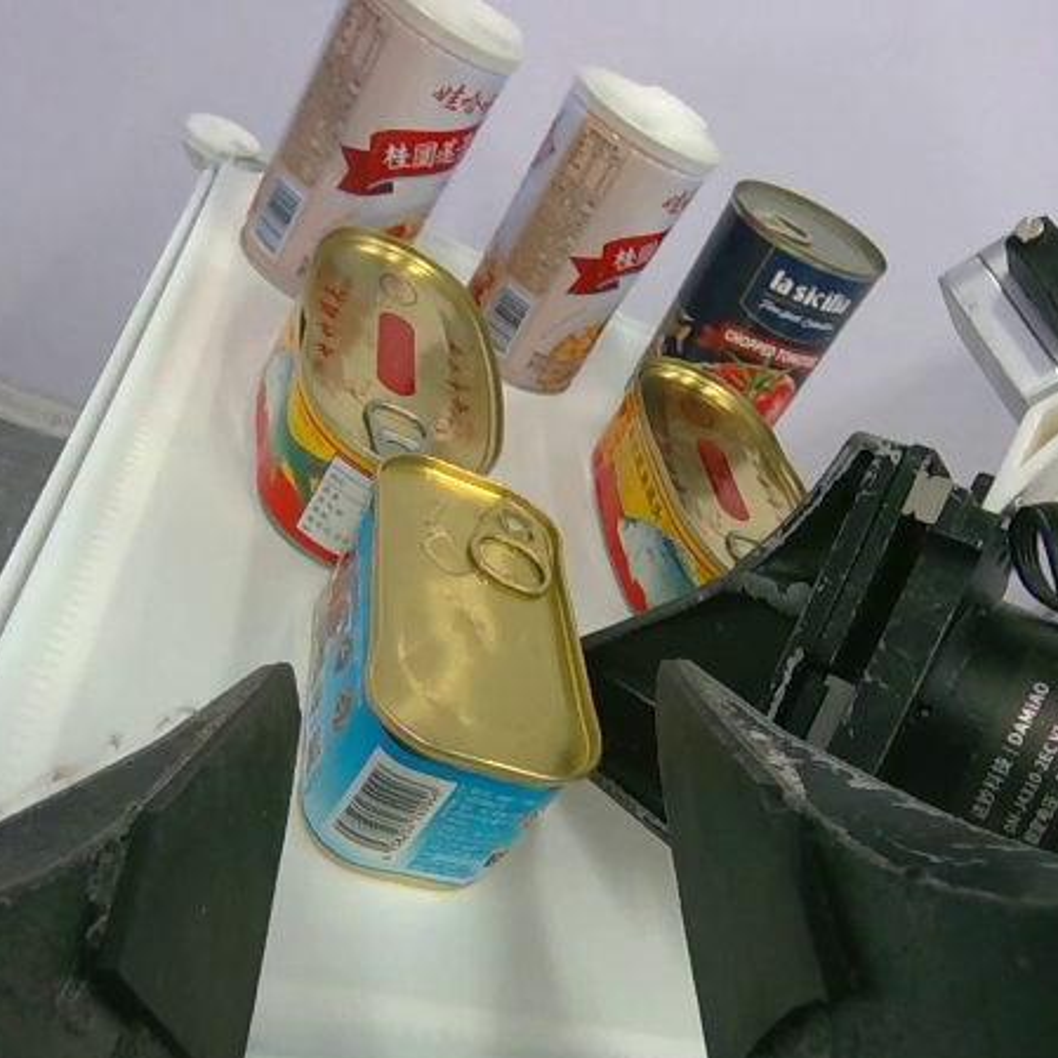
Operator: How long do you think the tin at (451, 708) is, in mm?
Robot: 100 mm
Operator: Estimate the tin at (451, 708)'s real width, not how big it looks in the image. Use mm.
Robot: 63 mm
